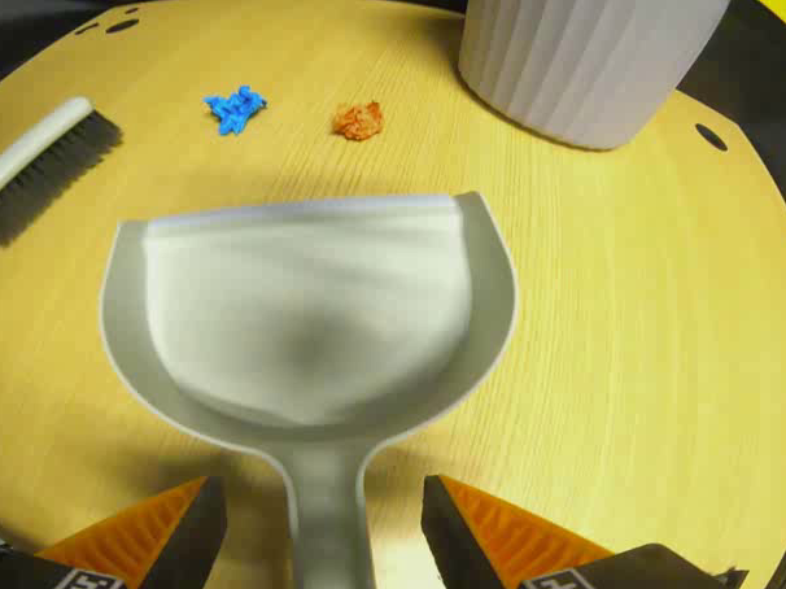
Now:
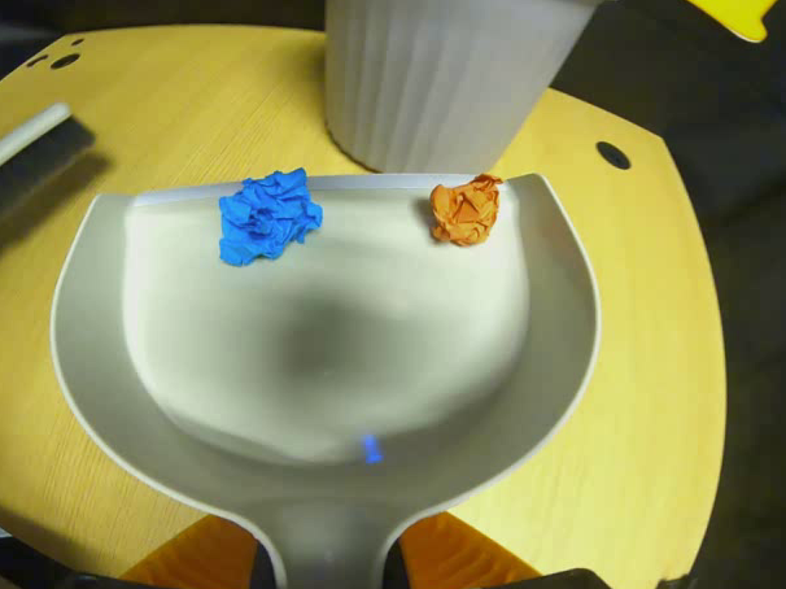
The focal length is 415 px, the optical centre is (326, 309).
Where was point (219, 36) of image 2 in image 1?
[302, 1]
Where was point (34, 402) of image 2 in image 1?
[135, 403]
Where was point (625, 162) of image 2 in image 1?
[722, 144]
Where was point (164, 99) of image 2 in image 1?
[263, 50]
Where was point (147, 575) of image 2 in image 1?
on the gripper
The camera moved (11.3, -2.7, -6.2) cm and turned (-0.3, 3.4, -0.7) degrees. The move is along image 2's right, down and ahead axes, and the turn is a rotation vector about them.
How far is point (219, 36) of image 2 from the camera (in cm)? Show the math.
Match in image 1: (302, 1)
Lens distortion: too large to triangulate
Estimated depth ≈ 50.7 cm
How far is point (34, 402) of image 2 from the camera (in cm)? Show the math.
Match in image 1: (135, 403)
Lens distortion: too large to triangulate
Estimated depth ≈ 26.0 cm
